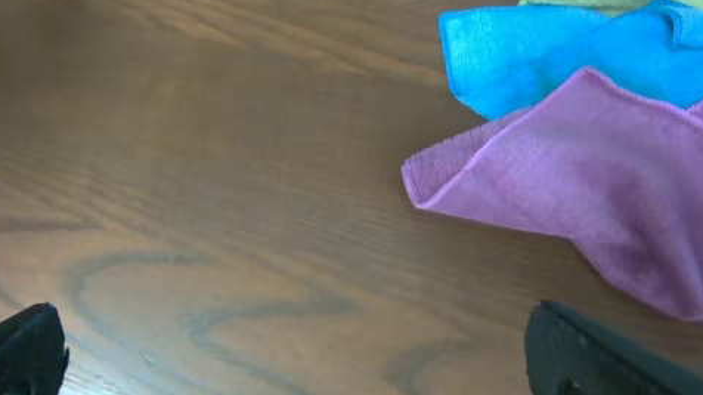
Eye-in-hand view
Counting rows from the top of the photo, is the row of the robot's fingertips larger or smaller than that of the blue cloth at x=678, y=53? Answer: larger
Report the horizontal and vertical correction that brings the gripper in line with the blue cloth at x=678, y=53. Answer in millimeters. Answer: 274 to the right; 2 up
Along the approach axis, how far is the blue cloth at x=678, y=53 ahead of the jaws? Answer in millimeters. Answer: 267
